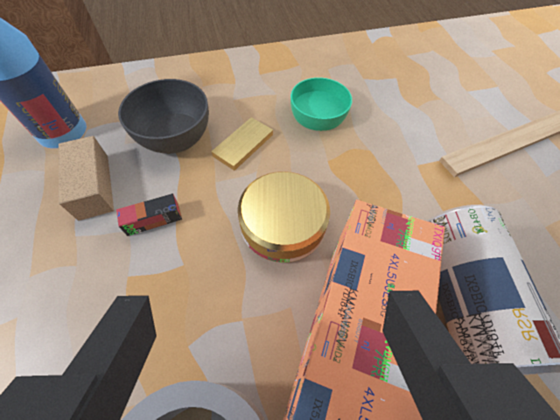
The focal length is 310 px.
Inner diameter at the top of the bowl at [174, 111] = 8.9cm
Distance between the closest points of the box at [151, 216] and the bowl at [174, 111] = 5.4cm
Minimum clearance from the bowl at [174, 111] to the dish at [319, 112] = 9.8cm
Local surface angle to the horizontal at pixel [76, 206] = 90 degrees
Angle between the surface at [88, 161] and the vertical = 90 degrees
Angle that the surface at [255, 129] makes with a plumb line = 90 degrees
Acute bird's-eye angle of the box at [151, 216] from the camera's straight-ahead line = 67 degrees
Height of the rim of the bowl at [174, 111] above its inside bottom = 3.8cm
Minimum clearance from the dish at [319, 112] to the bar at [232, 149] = 3.5cm
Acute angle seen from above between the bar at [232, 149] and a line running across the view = 53 degrees
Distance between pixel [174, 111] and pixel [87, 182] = 13.9cm
